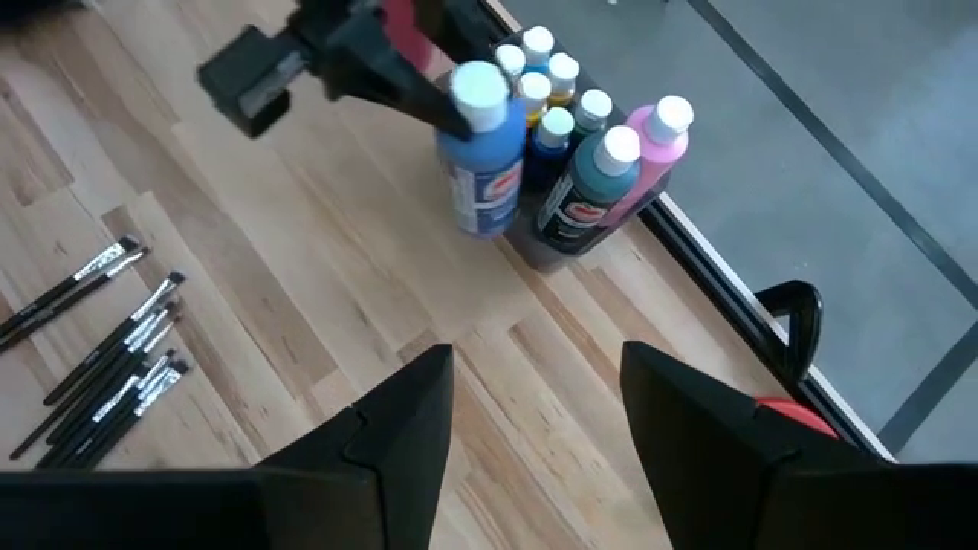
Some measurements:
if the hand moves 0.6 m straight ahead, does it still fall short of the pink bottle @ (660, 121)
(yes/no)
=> no
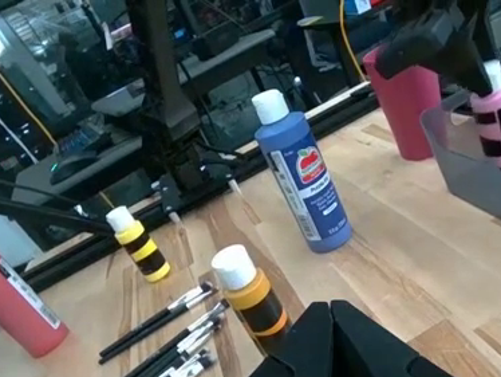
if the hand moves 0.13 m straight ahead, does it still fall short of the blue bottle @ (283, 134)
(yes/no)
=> yes
